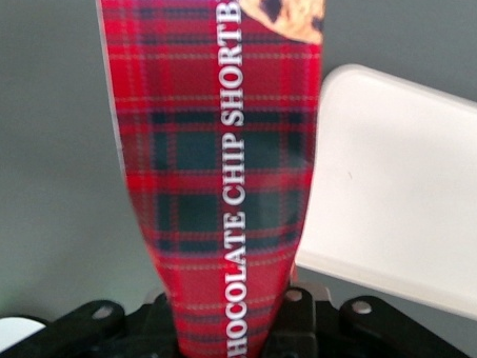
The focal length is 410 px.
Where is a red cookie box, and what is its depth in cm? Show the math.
Location: (220, 134)
Edge pixels: (114, 123), (316, 123)
Apparent size = 316 - 114 = 202 px
Real size ≈ 4.2 cm
Distance = focal length * real size / apparent size = 410 * 4.2 / 202 = 8.5 cm
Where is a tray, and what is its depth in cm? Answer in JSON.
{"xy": [446, 198], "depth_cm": 50.4}
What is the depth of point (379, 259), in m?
0.535
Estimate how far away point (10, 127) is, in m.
0.506
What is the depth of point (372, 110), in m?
0.471
